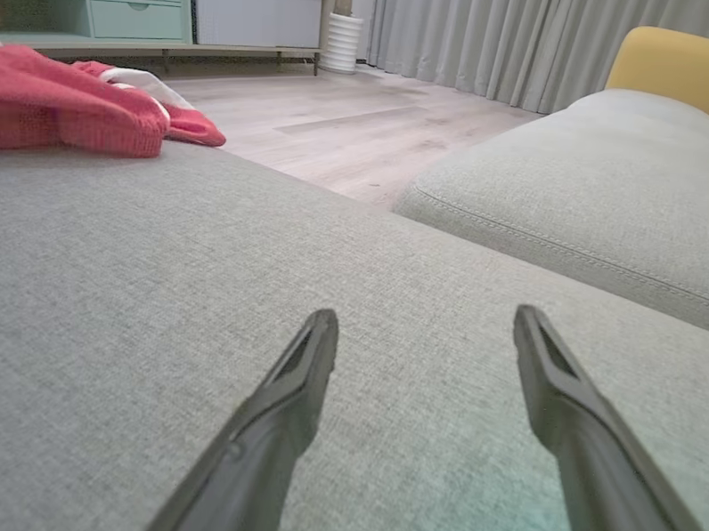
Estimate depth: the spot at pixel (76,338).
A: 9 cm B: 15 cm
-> B
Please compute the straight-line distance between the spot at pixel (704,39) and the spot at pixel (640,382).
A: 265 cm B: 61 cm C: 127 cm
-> A
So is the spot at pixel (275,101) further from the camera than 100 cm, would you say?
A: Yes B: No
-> A
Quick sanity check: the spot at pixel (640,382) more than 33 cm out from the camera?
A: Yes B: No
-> B
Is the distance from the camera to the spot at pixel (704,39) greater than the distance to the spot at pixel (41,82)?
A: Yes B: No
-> A
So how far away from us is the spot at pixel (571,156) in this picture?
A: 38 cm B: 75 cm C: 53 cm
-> C
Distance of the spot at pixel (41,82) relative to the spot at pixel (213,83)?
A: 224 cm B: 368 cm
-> A
